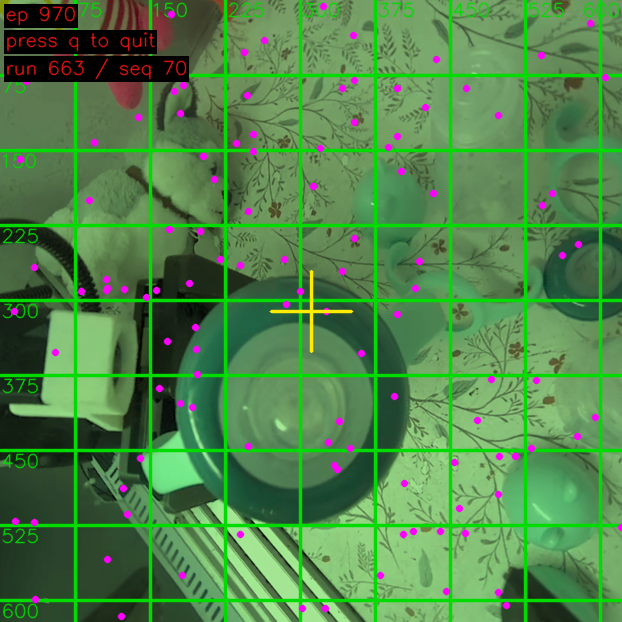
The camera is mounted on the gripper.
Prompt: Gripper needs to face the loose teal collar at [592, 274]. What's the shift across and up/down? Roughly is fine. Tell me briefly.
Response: Approximately 19cm to the right and 0cm up.

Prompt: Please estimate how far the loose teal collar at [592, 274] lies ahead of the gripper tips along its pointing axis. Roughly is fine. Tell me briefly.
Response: Roughly 24cm.

